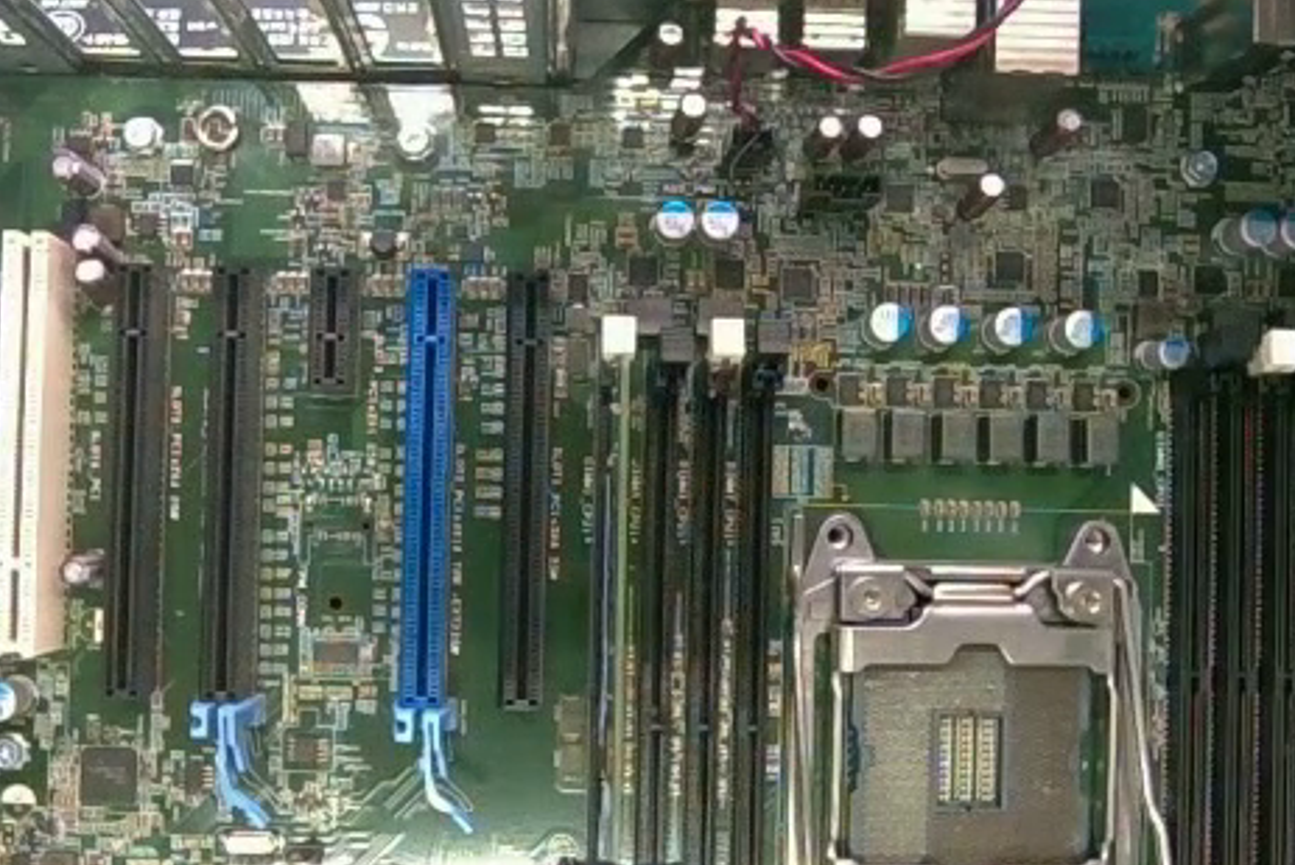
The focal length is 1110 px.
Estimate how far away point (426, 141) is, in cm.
23.4
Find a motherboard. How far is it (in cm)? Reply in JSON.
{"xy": [818, 496], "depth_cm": 23.5}
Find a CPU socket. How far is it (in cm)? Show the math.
Position in the image: (969, 757)
Edge pixels: (786, 755), (1150, 759)
Span in the image = √((1150 - 786)² + (759 - 755)²) = 364 px
Actual span ≈ 7.7 cm
Depth = focal length × actual span / span in the image = 1110 × 7.7 / 364 = 23.5 cm
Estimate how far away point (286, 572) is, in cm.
23.4
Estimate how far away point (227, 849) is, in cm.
22.9
